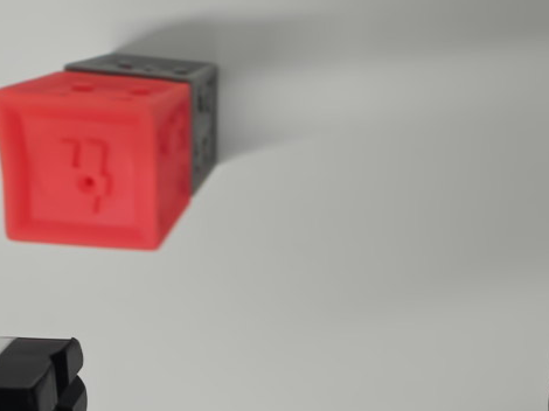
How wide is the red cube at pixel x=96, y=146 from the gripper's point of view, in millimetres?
70 mm
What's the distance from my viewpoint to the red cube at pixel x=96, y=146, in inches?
8.0 in
